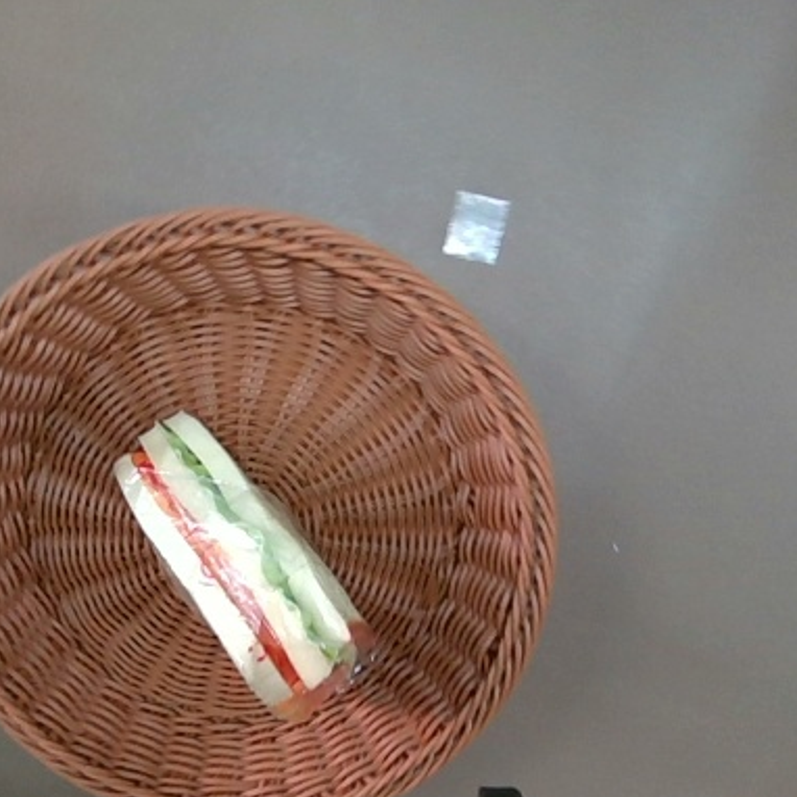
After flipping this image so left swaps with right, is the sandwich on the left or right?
Right.
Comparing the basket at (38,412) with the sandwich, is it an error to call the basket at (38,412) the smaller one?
Yes.
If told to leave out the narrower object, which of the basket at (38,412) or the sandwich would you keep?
The basket.
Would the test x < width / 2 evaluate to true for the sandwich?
Yes.
